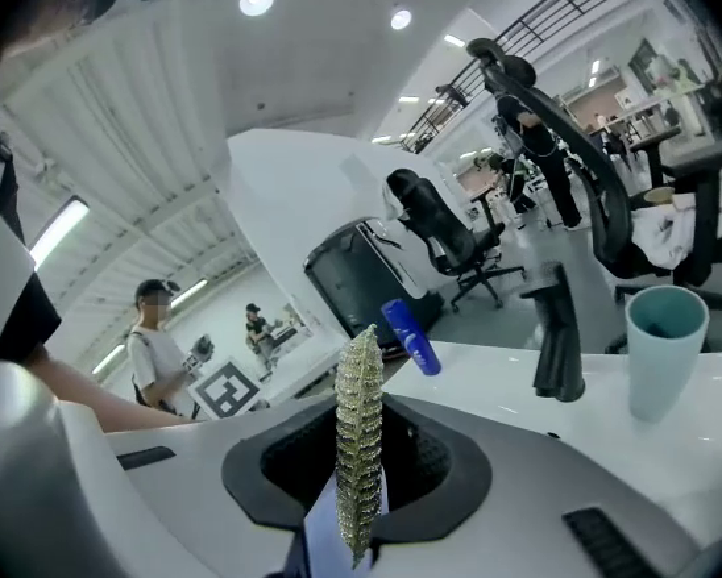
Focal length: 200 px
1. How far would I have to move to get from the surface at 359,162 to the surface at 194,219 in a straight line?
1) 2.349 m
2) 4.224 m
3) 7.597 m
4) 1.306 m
1)
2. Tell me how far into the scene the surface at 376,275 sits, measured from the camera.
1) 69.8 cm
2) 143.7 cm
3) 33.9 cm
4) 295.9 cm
2)
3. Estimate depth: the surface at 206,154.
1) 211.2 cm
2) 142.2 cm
2)
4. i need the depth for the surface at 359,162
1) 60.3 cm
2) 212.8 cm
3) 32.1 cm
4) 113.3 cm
2)
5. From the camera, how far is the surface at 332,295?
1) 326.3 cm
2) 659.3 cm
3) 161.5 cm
3)
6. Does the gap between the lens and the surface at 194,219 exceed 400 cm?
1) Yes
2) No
2)
